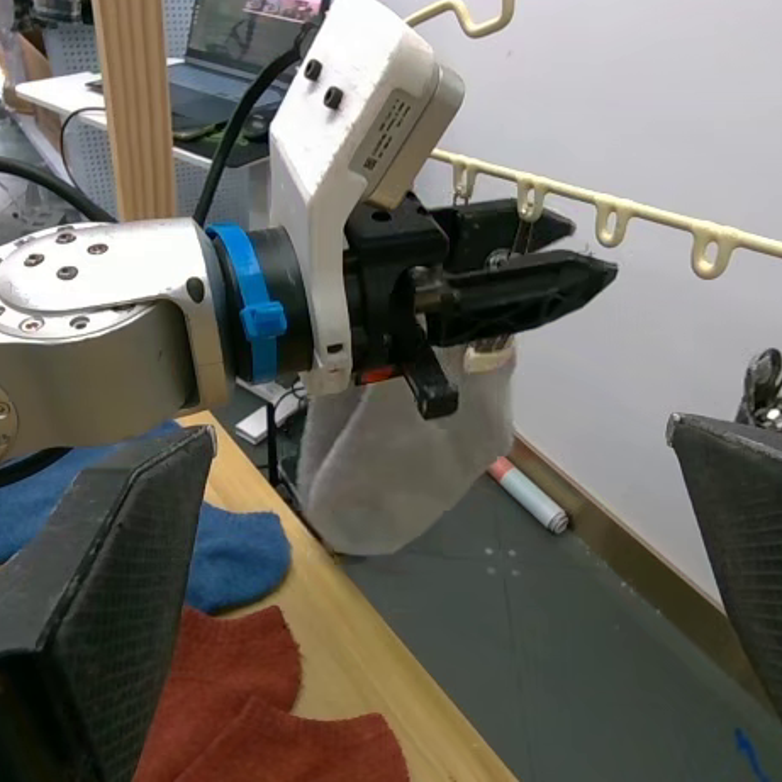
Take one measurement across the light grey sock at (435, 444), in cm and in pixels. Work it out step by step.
Real size: about 12.0 cm
Edges: (300, 496), (512, 416)
Size in pixels = sqrt((512 - 300)^2 + (496 - 416)^2) = 227 px
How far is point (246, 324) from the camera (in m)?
0.20
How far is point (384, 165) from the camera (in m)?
0.19
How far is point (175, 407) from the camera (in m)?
0.22
